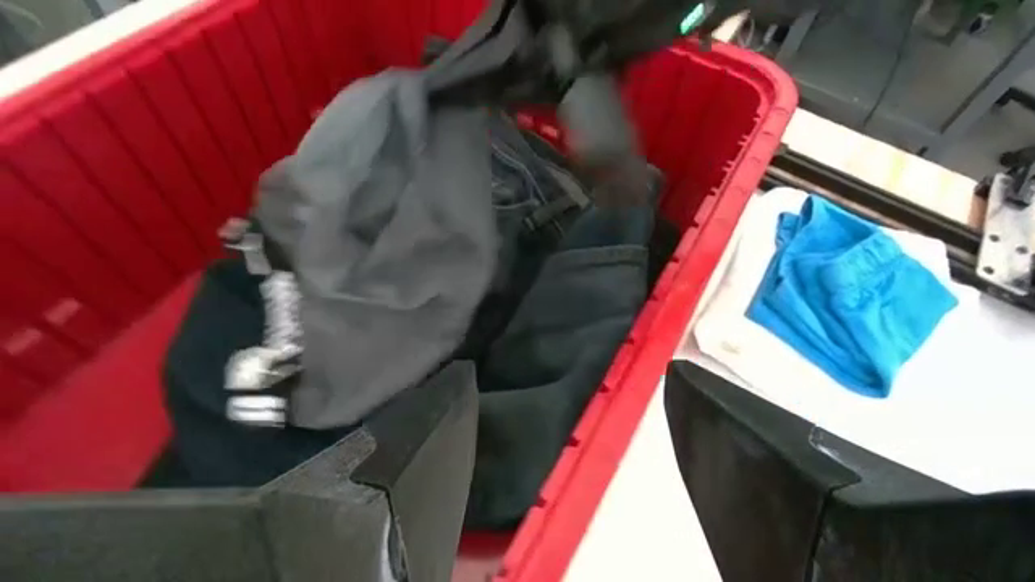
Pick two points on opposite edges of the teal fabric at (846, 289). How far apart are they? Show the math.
Real size ≈ 14.4 cm
Opposite edges: (801, 353), (886, 235)
Size in the image = sqrt((886 - 801)^2 + (353 - 235)^2) = 145 px
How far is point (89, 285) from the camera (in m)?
0.399
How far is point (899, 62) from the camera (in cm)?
211.3
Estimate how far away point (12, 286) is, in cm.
35.3
